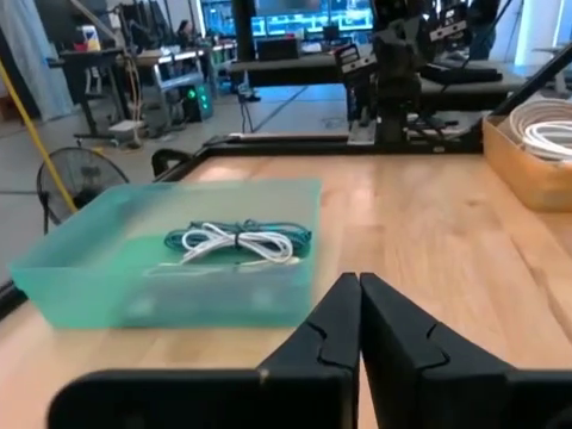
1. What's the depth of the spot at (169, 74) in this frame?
It's 4566mm away.
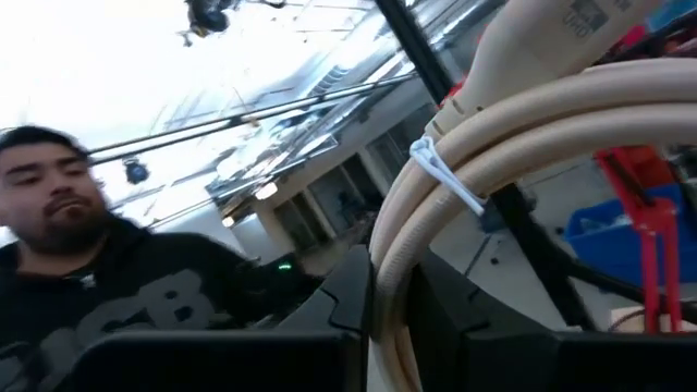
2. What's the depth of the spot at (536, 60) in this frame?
It's 73mm away.
